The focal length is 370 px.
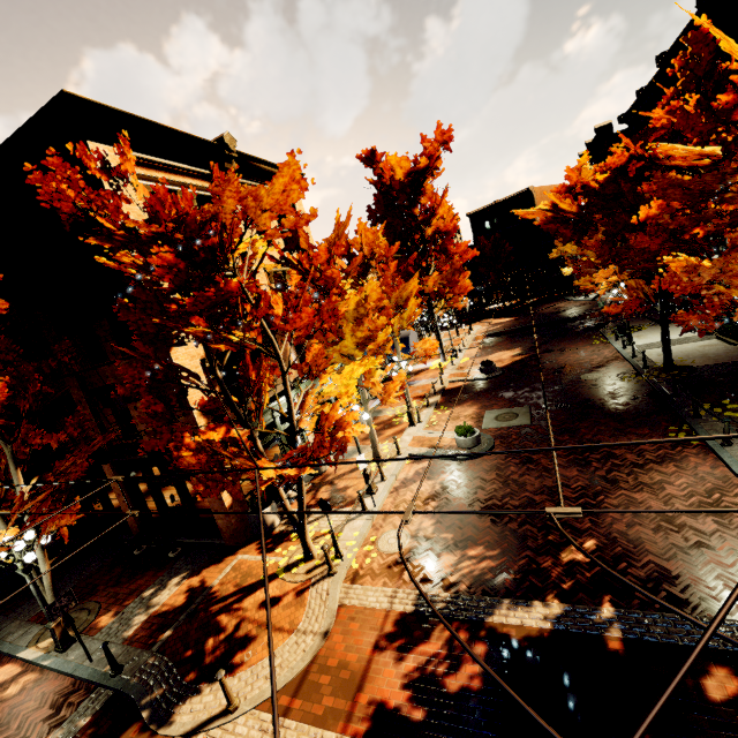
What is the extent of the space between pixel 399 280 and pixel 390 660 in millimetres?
17331

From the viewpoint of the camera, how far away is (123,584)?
12.4 metres

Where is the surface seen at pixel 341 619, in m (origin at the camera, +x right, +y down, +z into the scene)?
(-0.64, 5.94, 8.73)

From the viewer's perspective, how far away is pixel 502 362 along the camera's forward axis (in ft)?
85.0

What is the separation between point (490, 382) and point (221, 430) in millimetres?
17402

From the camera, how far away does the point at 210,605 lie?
1023 centimetres

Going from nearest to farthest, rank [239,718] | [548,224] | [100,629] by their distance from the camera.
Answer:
[239,718] < [100,629] < [548,224]

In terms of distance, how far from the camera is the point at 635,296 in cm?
1611

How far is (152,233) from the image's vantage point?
748 centimetres

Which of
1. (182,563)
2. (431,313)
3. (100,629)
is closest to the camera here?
(100,629)

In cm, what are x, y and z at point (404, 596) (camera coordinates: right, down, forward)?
(85, 548, 888)

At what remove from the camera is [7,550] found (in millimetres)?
9789

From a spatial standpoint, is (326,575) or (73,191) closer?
(73,191)

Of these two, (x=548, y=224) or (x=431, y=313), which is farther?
(x=431, y=313)

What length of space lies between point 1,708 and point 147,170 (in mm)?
15109

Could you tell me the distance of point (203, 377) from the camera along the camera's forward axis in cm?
1227

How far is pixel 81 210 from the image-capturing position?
7430mm

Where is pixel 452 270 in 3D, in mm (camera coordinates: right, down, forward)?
(5965, -7035, 26328)

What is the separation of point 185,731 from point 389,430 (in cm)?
1337

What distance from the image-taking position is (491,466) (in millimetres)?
13391

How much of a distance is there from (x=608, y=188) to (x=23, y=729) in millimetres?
23889

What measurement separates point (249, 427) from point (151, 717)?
6.28 meters

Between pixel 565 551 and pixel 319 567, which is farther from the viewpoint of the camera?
pixel 319 567
